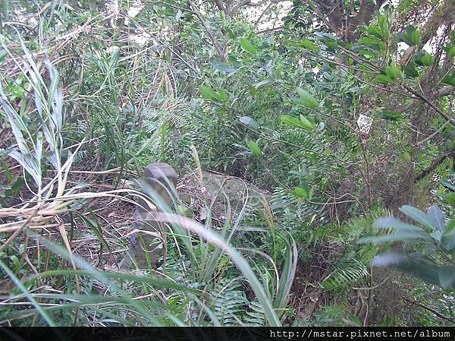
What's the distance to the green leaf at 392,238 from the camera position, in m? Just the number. 1.127
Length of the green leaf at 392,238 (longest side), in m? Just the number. 0.110
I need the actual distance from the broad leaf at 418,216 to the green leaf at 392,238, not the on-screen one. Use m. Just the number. 0.083
